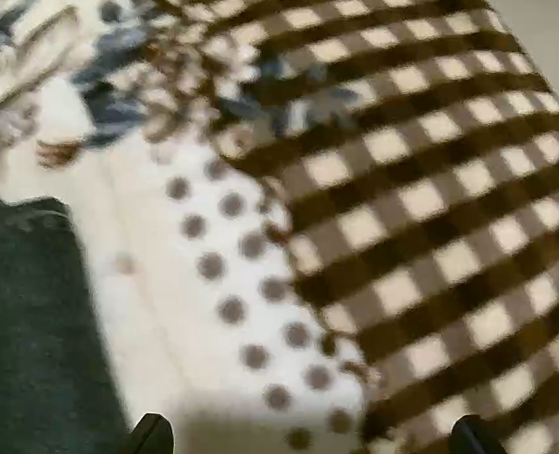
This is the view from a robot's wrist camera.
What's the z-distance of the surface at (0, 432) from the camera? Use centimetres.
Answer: 9.8 cm
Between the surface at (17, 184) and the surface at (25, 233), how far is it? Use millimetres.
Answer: 23 mm
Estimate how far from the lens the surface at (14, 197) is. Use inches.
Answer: 5.1 in
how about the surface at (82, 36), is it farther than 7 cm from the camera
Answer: yes
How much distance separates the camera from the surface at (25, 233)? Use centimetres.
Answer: 12.2 cm
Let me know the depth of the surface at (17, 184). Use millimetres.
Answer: 131 mm
